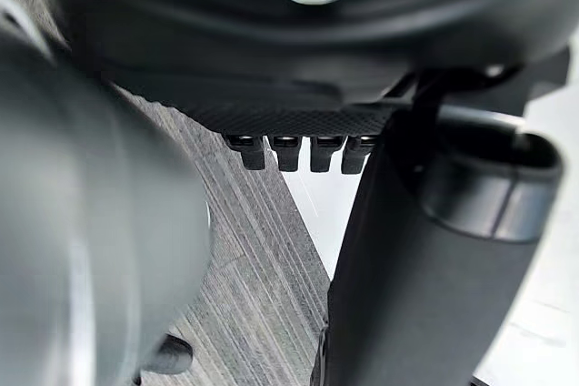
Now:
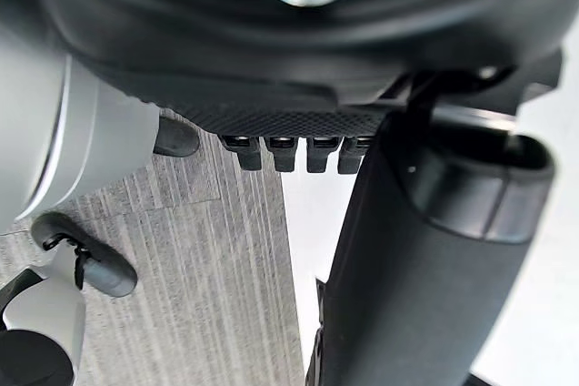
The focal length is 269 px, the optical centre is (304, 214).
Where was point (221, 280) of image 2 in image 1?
[270, 331]
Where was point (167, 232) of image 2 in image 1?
[204, 303]
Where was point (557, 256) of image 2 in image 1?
out of view
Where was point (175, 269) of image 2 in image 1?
[223, 335]
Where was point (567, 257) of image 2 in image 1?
out of view
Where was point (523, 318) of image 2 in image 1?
out of view
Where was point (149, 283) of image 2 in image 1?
[203, 355]
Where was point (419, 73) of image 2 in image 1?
on the gripper
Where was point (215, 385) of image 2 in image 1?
out of view
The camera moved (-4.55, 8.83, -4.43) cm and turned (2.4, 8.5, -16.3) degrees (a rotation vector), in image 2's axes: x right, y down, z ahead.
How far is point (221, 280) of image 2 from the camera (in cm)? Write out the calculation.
Same point in image 1: (270, 331)
Lens distortion: small
Corrected for the turn = (270, 331) rotated by (-2.4, -8.5, 16.3) degrees = (192, 329)
Shift in y = 329 - 280 = 49 px
Pixels from centre = 329 - 214 = 115 px
Depth = (focal length * move down - pixels from centre * move ahead) / shift = (269 * 8.83 - 115 * (-4.43)) / 49 = (2375.27 - (-509.45)) / 49 = 2884.72 / 49 = 58.9 cm
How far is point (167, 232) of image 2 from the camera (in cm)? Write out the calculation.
Same point in image 1: (204, 303)
Lens distortion: small
Corrected for the turn = (204, 303) rotated by (-2.4, -8.5, 16.3) degrees = (129, 282)
Shift in y = 282 - 232 = 50 px
Pixels from centre = 282 - 214 = 68 px
Depth = (focal length * move down - pixels from centre * move ahead) / shift = (269 * 8.83 - 68 * (-4.43)) / 50 = (2375.27 - (-301.24)) / 50 = 2676.51 / 50 = 53.5 cm
